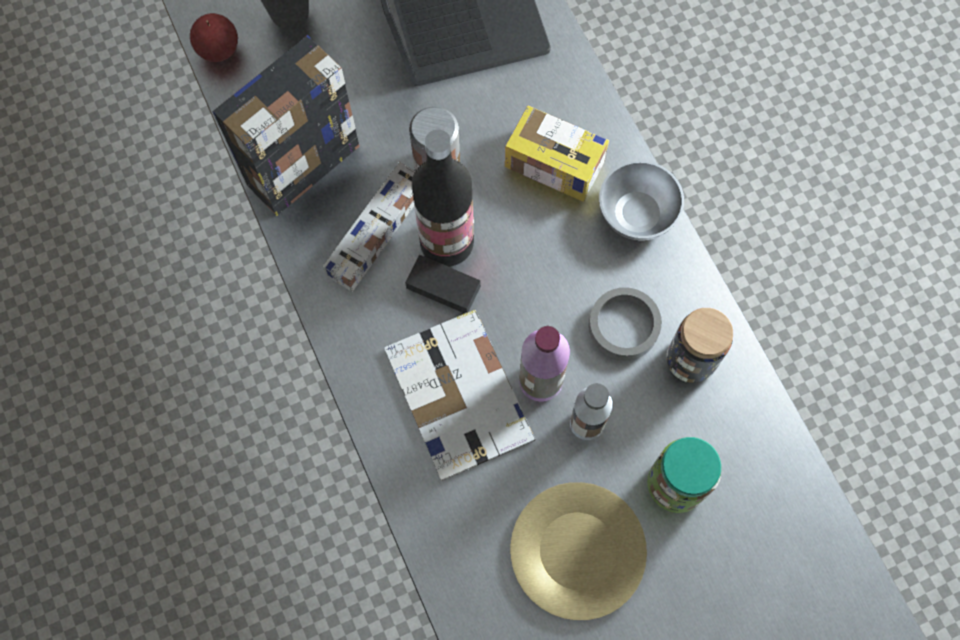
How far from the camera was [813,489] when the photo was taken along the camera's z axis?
1475mm

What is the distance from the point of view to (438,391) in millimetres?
1510

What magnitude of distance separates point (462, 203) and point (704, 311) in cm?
33.3

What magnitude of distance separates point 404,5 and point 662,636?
974 millimetres

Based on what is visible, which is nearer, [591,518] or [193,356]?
[591,518]

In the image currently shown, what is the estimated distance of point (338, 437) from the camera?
2377 mm

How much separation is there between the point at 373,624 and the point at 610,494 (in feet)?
3.149

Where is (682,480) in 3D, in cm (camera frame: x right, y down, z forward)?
(24.3, 19.3, 135.9)

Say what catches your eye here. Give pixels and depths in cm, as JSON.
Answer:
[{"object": "box", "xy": [372, 229], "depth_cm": 155.6}, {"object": "plate", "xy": [578, 551], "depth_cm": 144.8}]

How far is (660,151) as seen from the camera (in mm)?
2584

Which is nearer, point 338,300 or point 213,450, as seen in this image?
point 338,300

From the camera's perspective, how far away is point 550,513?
145.9 cm

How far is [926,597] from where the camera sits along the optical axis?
2264mm

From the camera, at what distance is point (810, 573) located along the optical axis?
1441mm

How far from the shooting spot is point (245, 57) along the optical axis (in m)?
1.688

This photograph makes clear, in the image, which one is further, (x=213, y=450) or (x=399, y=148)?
(x=213, y=450)

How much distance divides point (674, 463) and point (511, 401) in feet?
0.809

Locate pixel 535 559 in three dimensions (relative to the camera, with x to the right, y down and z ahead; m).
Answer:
(0.071, 0.305, 1.442)
